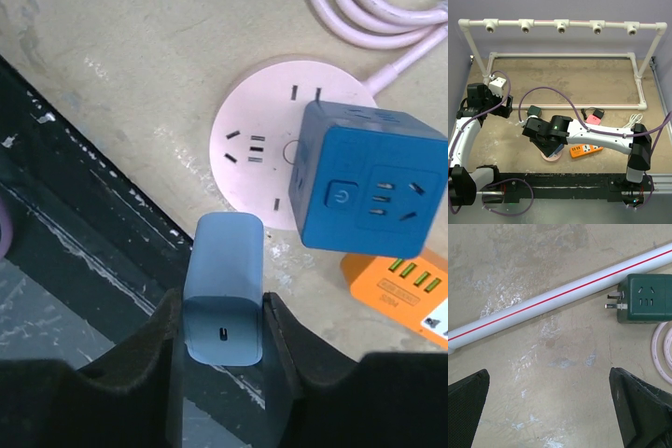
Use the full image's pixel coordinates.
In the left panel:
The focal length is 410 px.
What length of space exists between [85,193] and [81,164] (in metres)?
0.021

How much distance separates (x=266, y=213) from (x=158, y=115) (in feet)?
0.299

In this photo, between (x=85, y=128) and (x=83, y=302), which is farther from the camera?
(x=83, y=302)

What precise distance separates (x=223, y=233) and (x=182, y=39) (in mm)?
139

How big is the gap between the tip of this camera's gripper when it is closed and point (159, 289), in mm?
173

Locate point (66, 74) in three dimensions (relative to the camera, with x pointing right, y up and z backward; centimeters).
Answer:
(-9.5, 9.1, -24.7)

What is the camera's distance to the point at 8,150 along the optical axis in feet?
0.876

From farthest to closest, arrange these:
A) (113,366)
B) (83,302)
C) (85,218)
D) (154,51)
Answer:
(83,302) → (85,218) → (154,51) → (113,366)

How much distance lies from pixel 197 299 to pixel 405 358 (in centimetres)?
9.9

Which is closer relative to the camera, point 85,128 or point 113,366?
point 113,366

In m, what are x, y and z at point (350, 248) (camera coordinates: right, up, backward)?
(0.060, -0.012, -0.193)

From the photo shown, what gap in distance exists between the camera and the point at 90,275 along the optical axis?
0.304 m

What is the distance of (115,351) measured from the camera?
90 millimetres

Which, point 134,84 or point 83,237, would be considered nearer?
point 134,84

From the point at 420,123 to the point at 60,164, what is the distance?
0.716 ft

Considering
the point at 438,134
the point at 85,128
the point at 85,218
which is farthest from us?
the point at 85,218

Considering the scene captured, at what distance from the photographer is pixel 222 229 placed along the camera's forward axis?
15.6 centimetres

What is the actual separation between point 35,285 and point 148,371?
270 millimetres

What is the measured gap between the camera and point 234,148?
234 millimetres

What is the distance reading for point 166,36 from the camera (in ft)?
0.772

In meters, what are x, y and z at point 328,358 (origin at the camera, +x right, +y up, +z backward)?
(0.021, -0.028, -0.082)

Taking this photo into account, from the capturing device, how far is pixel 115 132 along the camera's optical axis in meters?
0.262

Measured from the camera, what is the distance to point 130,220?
0.941 feet

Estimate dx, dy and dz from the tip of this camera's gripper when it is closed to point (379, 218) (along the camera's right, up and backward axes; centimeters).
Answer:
(7.0, 3.1, -3.7)

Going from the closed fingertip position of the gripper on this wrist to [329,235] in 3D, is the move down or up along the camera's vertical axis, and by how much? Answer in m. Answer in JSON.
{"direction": "up", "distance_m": 0.023}

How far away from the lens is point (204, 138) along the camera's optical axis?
0.857ft

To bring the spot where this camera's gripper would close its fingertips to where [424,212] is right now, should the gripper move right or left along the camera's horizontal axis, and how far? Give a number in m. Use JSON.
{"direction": "right", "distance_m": 0.091}
